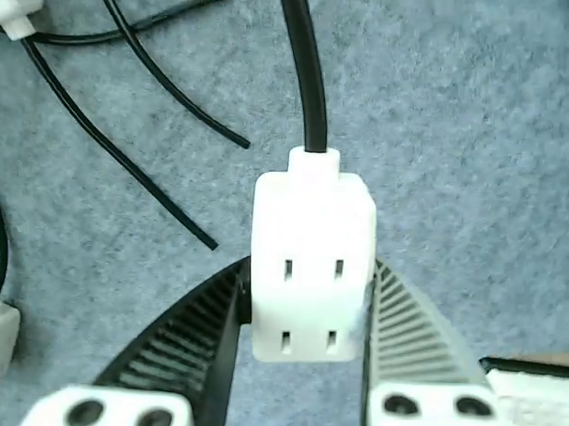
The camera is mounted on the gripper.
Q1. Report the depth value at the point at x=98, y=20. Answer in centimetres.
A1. about 19.2 cm

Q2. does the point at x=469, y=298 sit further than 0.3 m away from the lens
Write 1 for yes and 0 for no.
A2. 0

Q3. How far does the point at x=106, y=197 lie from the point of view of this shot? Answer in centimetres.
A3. about 22.7 cm

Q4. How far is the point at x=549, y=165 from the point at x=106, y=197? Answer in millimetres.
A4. about 223 mm

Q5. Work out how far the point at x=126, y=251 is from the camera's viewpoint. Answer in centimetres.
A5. about 23.9 cm

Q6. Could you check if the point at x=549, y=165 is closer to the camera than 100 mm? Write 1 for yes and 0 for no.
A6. 0

